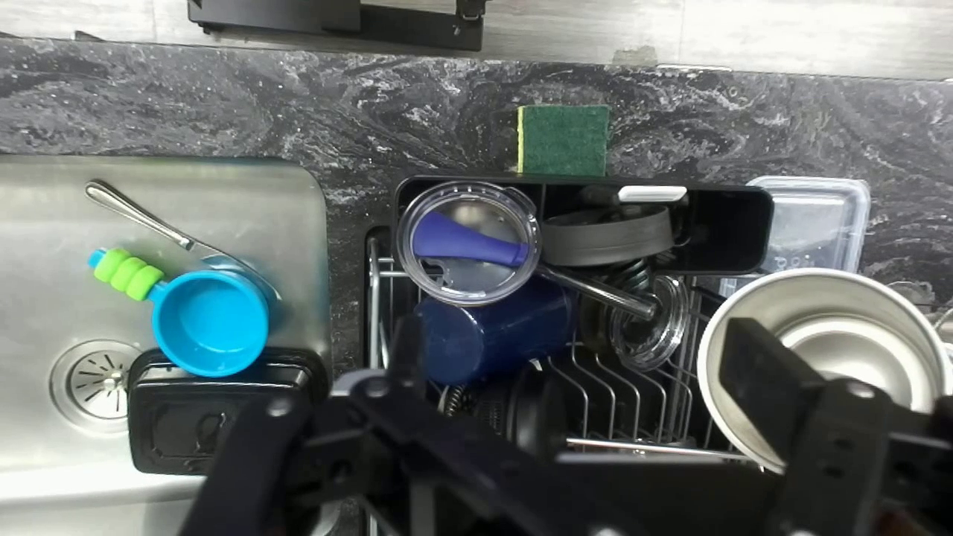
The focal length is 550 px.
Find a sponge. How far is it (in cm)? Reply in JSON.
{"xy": [563, 131], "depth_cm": 49.2}
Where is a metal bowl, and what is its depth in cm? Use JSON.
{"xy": [855, 330], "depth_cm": 27.2}
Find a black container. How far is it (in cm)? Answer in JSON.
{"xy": [187, 406], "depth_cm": 60.5}
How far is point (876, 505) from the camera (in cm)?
8.0
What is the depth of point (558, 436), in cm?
37.1
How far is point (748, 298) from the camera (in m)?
0.262
